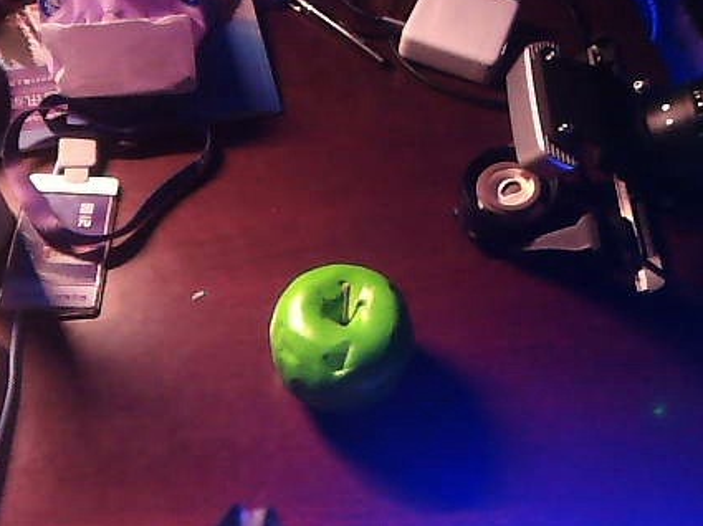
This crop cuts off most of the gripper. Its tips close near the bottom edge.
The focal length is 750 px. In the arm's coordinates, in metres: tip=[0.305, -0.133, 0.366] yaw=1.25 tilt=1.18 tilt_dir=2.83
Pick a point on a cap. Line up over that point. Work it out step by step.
Cap: at (508, 192)
Going straight down, the gripper lands: below the picture
Offset right in the picture: about 0.119 m
Offset up in the picture: about 0.290 m
Picture right, in the arm's axes = (cos(yaw), sin(yaw)) = (cos(1.25), sin(1.25)) = (0.315, 0.949)
Picture up, in the arm's axes = (-sin(yaw), cos(yaw)) = (-0.949, 0.315)
Move = offset right * picture right + offset up * picture up = 0.119 * (0.315, 0.949) + 0.290 * (-0.949, 0.315) = (-0.238, 0.204) m
New position = tip + move = (0.305, -0.133) + (-0.238, 0.204) = (0.067, 0.071) m
Distance to move = sqrt((-0.238)^2 + 0.204^2) = 0.313 m
Lined up to begin with (within 0.02 m)? 0.313 >= 0.02, so no
